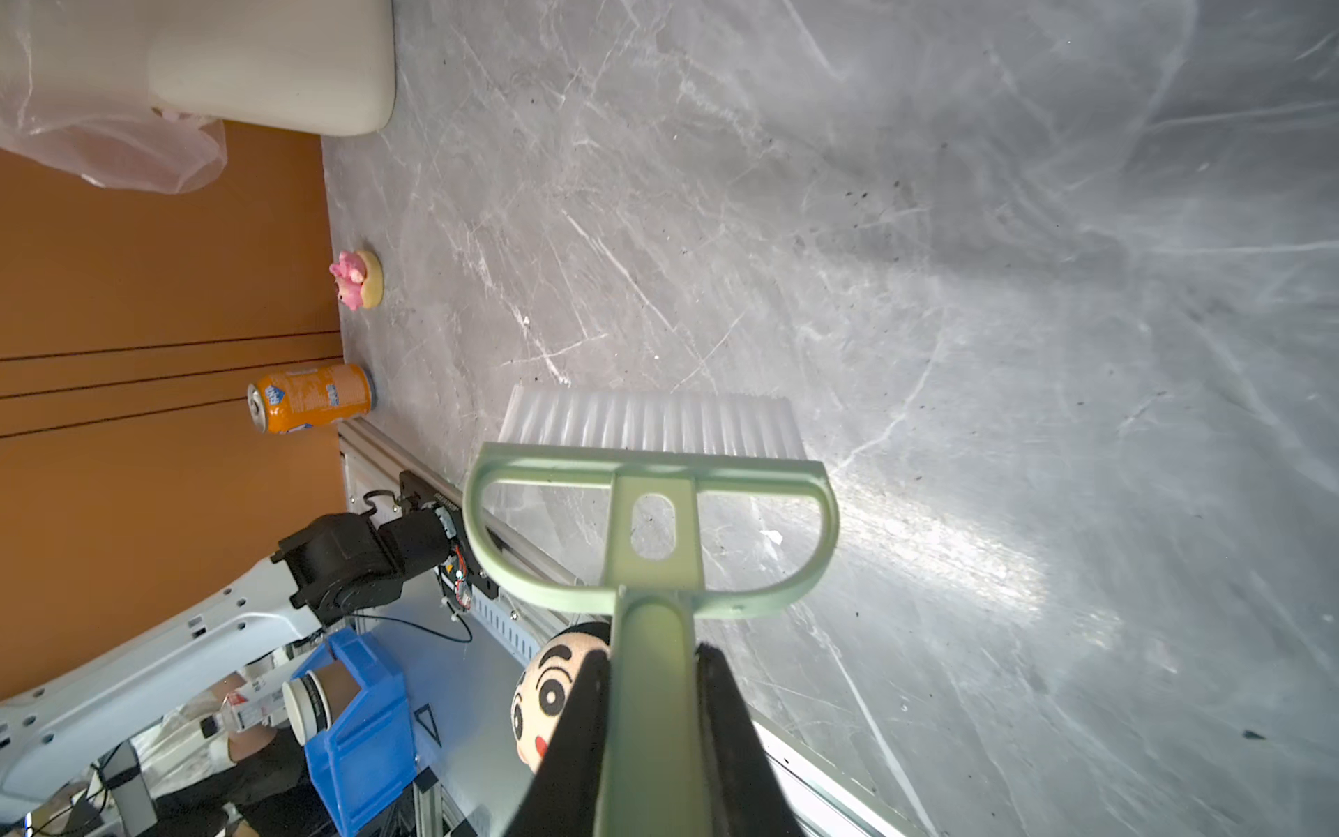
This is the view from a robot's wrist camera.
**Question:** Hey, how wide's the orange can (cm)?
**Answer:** 6.3 centimetres.

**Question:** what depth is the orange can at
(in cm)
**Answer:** 53.2 centimetres.

